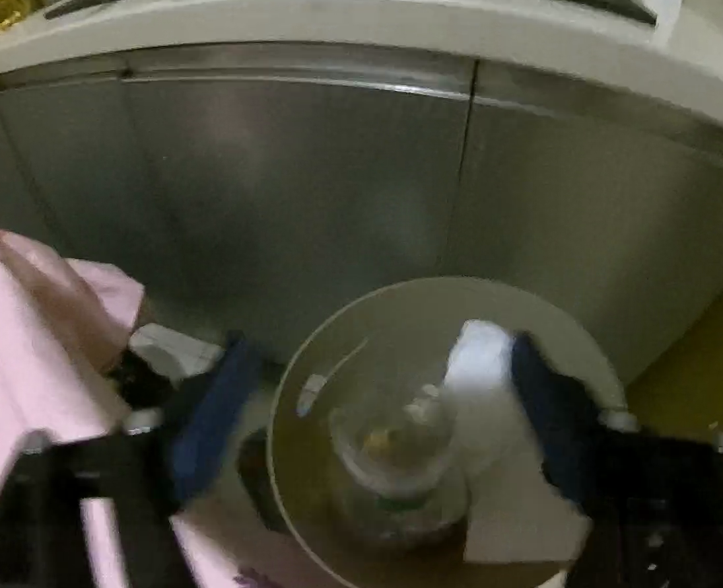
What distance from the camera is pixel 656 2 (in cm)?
31.0

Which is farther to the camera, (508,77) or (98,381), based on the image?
(508,77)

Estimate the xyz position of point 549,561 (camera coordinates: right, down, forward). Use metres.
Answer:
(0.100, 0.153, 0.172)

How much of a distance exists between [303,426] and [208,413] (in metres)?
0.172

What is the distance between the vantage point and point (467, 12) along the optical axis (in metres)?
0.223

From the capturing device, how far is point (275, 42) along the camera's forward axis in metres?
0.286

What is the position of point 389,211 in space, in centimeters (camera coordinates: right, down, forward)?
(2.8, -8.2, 39.9)

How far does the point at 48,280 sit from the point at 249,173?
0.794 ft

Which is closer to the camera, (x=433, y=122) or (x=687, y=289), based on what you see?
(x=433, y=122)

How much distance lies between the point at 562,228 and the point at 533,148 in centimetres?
9.6

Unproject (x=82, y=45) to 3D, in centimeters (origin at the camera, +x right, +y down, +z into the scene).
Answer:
(-31.8, -25.9, 30.8)

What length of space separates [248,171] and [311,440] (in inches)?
11.18

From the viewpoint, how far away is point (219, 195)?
0.450 m

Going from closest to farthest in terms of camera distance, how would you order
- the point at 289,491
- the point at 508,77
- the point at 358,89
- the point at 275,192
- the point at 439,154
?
the point at 289,491, the point at 508,77, the point at 358,89, the point at 439,154, the point at 275,192

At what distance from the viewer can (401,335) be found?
0.297 metres

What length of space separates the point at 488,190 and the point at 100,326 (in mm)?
410

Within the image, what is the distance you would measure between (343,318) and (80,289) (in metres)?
0.290

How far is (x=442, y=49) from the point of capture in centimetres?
25.1

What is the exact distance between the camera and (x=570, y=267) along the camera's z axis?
1.291 ft

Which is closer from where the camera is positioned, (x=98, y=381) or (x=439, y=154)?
(x=98, y=381)

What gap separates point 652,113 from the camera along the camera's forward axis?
9.45 inches

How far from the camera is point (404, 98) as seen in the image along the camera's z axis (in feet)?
0.983

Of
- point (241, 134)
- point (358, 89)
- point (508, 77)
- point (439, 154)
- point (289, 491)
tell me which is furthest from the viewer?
point (241, 134)
